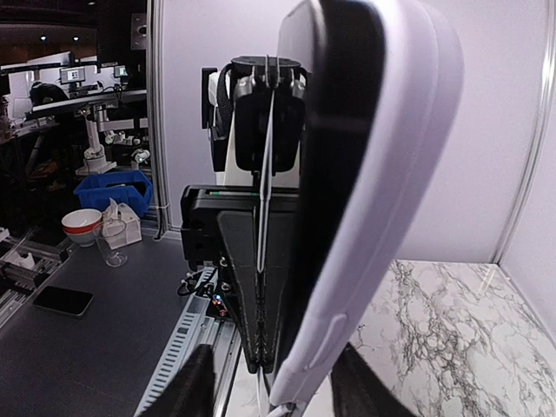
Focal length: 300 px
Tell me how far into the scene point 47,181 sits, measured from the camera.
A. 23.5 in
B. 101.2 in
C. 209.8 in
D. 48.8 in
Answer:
B
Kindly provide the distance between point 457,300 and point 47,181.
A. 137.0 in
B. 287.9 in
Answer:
A
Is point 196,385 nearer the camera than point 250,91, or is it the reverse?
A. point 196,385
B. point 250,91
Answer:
A
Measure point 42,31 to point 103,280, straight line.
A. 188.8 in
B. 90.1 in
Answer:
A
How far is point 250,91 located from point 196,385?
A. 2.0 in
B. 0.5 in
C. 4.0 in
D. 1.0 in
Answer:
C
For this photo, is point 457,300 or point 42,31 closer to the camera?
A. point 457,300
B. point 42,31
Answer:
A
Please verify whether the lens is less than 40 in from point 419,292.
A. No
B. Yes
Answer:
B
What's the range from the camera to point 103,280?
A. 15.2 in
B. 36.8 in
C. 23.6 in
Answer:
C
